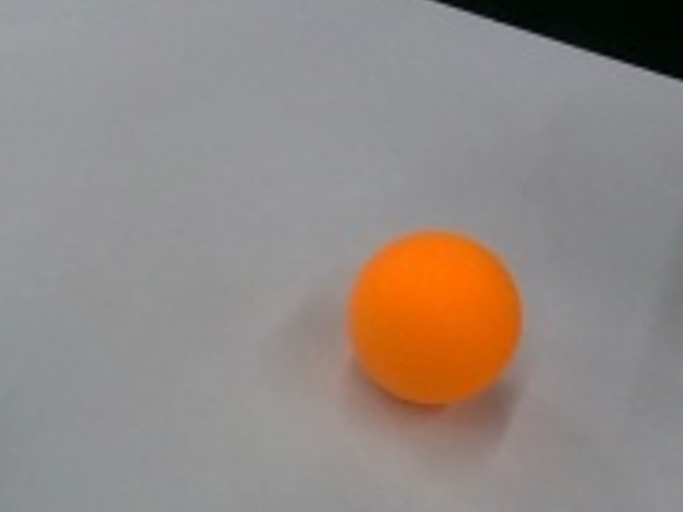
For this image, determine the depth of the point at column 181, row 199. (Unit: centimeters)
~25.0cm

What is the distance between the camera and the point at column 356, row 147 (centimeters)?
~29.4cm

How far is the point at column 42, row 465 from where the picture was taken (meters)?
~0.164m

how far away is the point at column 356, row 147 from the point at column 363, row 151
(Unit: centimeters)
~0.3cm

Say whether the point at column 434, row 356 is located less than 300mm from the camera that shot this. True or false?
True

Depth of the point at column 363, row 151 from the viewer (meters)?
~0.293m

